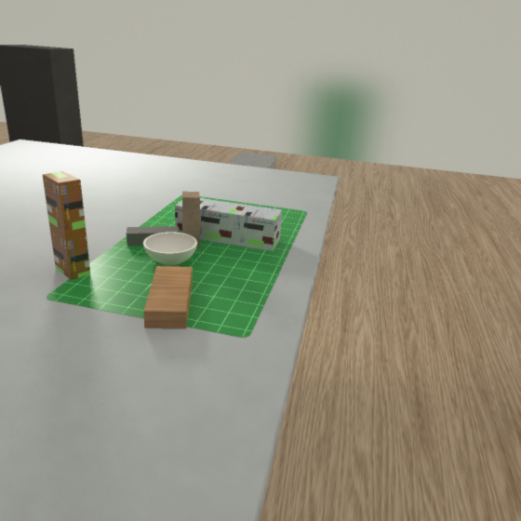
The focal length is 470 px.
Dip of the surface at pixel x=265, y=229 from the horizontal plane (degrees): 90
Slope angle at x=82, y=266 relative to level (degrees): 90
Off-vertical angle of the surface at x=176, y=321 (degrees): 0
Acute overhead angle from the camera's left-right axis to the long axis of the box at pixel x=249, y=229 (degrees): 14
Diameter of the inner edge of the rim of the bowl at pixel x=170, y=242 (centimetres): 8.1
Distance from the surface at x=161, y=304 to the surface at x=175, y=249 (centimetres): 21.3
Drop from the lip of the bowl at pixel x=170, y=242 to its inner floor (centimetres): 2.5
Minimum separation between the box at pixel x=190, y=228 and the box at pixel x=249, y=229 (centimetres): 0.8
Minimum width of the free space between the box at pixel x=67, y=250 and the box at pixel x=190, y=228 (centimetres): 16.8
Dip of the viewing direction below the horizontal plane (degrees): 26
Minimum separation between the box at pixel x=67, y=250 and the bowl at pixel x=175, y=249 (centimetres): 8.7
